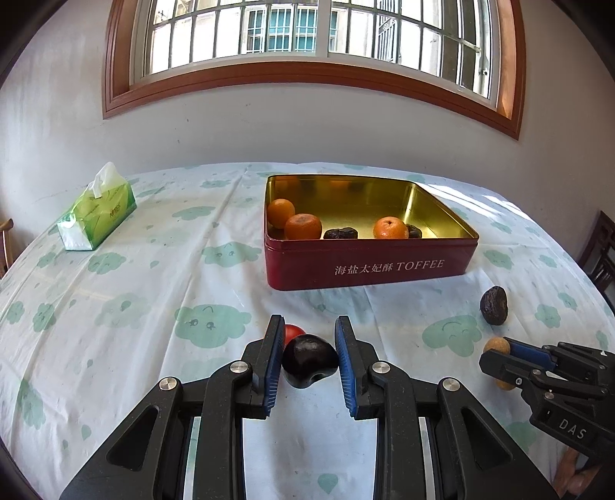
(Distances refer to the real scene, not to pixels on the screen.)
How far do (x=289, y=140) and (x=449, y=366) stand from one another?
2.169 ft

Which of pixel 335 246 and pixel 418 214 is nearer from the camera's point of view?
pixel 335 246

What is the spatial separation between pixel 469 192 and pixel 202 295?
669 millimetres

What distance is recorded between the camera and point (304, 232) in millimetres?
247

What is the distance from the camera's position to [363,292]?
0.215 metres

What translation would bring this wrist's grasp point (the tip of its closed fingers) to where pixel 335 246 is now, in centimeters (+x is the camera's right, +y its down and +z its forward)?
(2.2, -4.7, 6.0)

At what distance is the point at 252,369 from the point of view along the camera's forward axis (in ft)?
0.260

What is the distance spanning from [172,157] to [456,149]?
36.90 inches

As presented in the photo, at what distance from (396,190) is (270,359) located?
348mm

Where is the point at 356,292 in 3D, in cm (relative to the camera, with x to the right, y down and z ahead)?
(4.4, 2.9, 21.4)

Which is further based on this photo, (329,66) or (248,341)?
(329,66)

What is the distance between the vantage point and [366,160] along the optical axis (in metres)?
0.658

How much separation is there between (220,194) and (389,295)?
323mm

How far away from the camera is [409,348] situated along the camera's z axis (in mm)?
167

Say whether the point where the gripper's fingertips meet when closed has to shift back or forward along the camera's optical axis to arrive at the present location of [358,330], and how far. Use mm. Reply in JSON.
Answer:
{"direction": "forward", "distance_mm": 50}

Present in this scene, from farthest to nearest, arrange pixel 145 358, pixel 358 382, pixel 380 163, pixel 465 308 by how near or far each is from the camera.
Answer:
1. pixel 380 163
2. pixel 465 308
3. pixel 145 358
4. pixel 358 382

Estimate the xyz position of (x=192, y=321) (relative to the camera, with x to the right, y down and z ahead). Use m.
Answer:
(-0.097, 0.050, 0.175)

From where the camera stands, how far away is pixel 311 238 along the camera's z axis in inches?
9.83

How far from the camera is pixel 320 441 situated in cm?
11.1

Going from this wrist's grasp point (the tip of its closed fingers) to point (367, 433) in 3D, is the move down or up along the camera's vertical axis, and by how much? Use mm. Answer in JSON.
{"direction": "down", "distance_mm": 71}

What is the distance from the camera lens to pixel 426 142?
2.017 feet

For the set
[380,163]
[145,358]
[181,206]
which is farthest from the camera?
[380,163]

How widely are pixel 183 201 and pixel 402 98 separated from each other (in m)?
0.643

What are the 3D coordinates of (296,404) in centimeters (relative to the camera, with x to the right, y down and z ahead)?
(-0.8, 9.1, 13.1)

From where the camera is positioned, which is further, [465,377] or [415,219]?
[415,219]

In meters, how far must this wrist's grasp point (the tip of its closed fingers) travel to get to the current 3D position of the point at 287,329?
0.025

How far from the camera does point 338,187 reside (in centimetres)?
34.5
